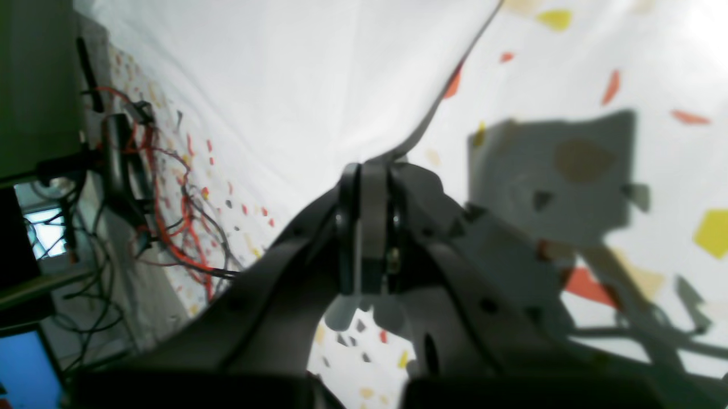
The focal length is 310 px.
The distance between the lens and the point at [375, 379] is 17cm.
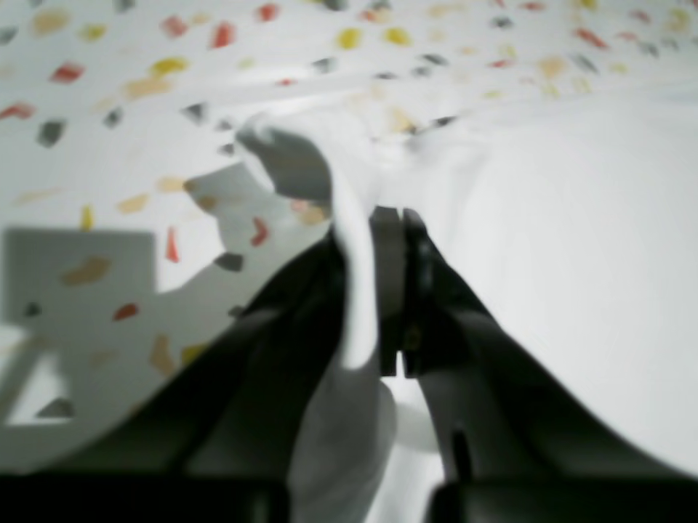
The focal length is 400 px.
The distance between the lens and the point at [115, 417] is 13cm.
